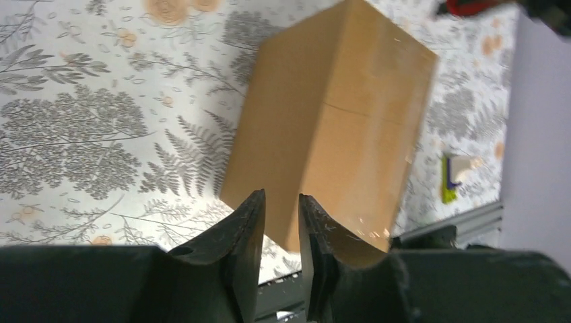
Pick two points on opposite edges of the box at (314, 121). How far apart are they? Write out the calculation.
Real span ≈ 18.5 cm
Edges: (244, 103), (414, 149)
Span in pixels = √((414 − 244)² + (149 − 103)²) = 176 px
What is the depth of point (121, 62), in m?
0.28
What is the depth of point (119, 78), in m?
0.28
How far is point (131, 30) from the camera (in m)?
0.28
